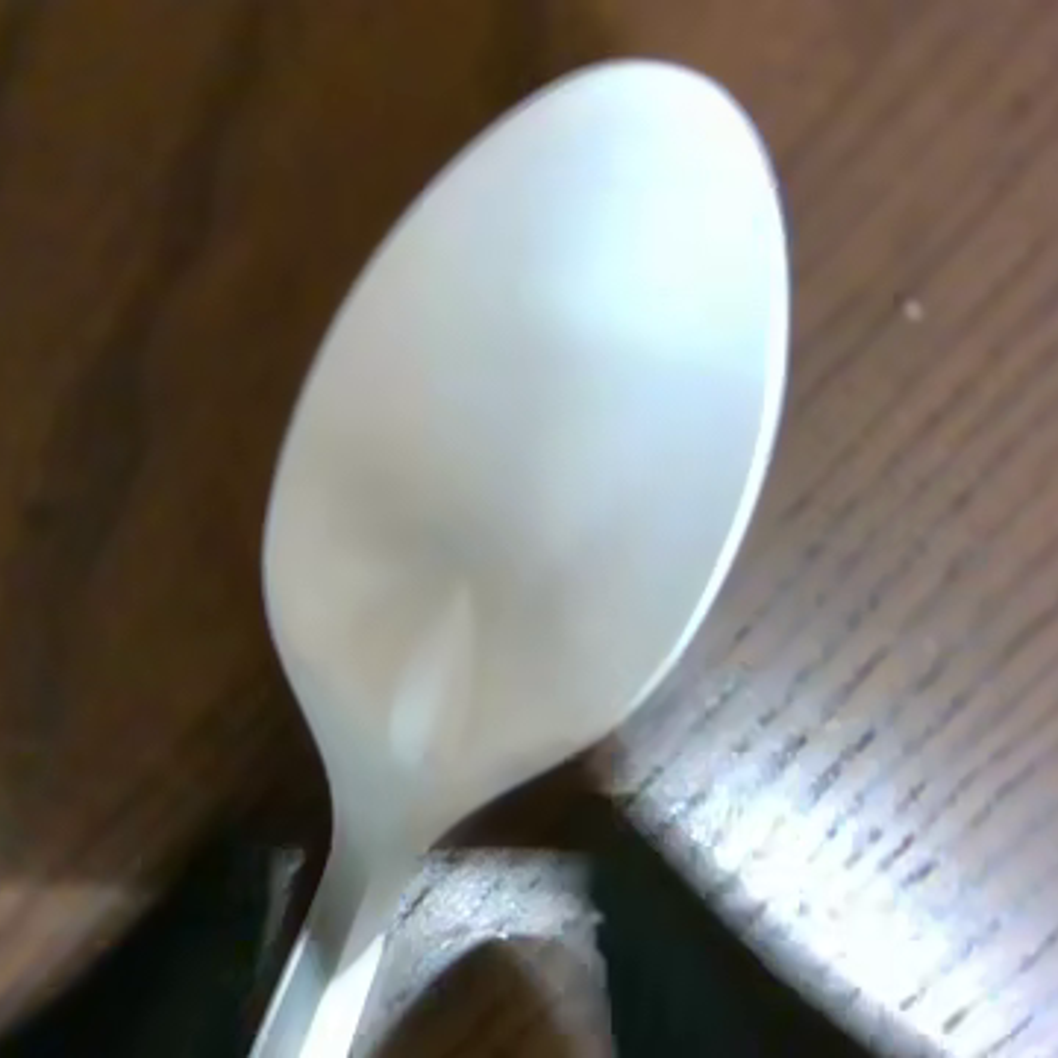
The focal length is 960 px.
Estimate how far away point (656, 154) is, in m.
0.075
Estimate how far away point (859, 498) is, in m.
0.088
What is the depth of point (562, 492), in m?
0.080
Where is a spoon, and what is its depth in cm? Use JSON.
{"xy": [524, 454], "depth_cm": 8.0}
